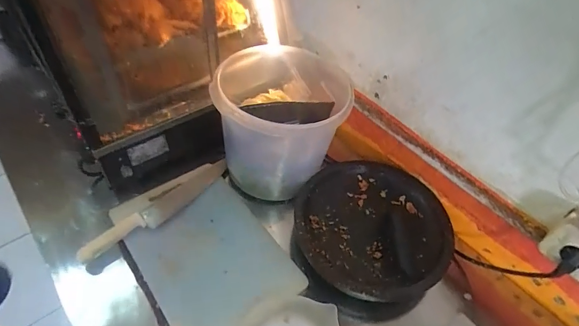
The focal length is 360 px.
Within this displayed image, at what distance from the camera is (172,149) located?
78.3 centimetres

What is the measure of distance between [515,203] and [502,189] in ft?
0.10

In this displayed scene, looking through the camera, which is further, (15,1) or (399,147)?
(399,147)

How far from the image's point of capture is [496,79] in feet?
1.99

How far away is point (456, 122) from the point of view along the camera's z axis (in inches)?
25.96

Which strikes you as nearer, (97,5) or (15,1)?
(97,5)

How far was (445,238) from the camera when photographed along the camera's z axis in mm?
678

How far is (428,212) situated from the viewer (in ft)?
2.38

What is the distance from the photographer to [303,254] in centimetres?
62.9

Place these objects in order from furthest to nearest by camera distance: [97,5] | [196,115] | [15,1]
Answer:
[196,115] > [15,1] > [97,5]

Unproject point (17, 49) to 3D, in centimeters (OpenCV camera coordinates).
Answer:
(-82.4, -34.2, 110.4)

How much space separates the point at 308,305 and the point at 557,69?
1.640 feet

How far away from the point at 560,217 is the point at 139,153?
74.2cm

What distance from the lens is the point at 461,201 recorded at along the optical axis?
2.297 ft

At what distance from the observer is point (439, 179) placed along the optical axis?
0.72 meters

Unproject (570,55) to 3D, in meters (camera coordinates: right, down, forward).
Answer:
(0.378, -0.144, 0.492)

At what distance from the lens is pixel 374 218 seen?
729 millimetres

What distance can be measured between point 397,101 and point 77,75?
1.992ft

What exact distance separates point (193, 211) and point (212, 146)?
0.511ft

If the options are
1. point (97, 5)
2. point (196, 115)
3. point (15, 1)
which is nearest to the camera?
point (97, 5)

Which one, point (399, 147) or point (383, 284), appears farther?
point (399, 147)

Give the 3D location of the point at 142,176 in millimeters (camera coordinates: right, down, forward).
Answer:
(-329, 29, 815)

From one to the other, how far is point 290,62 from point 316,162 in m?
0.23
